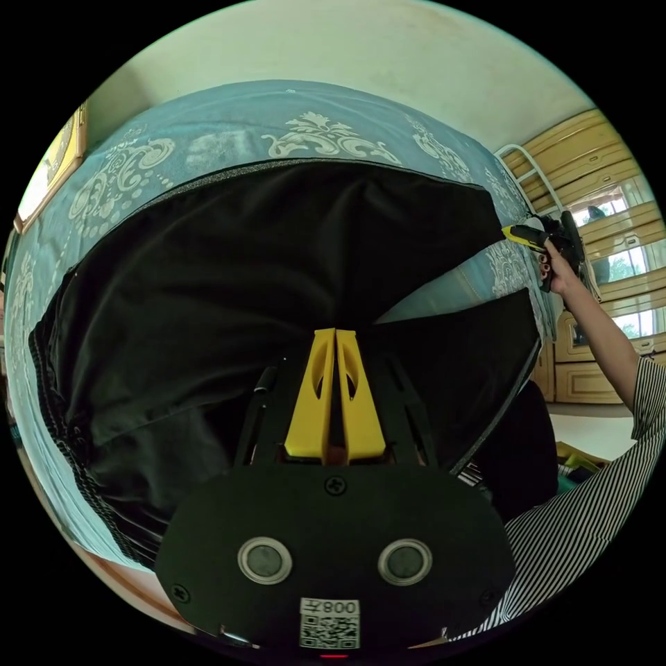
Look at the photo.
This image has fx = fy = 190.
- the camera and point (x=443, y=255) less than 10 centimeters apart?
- no
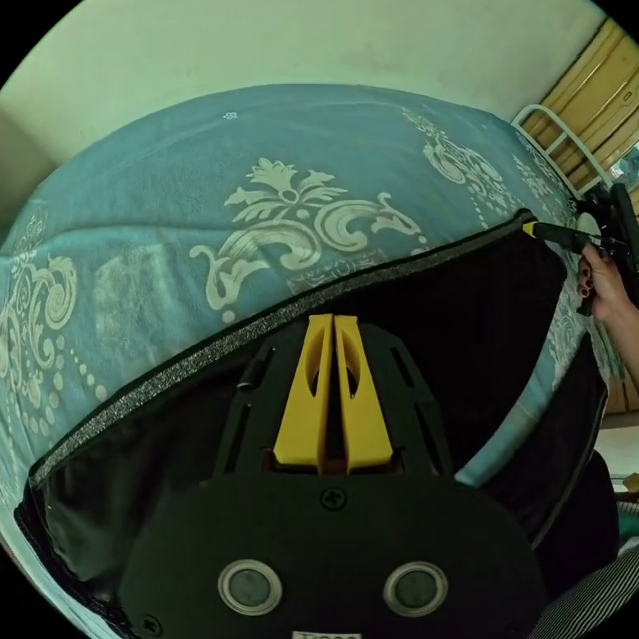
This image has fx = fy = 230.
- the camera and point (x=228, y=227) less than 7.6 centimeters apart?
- no
